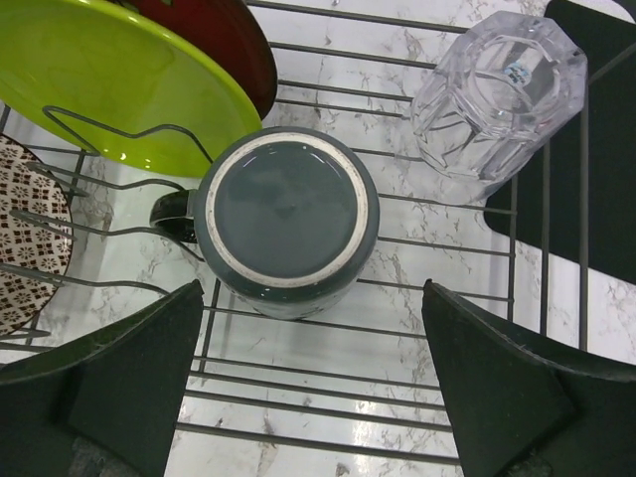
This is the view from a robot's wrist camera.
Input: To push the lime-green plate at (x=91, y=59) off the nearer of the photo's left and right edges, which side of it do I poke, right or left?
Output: Right
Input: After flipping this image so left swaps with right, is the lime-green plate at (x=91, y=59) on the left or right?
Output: Right
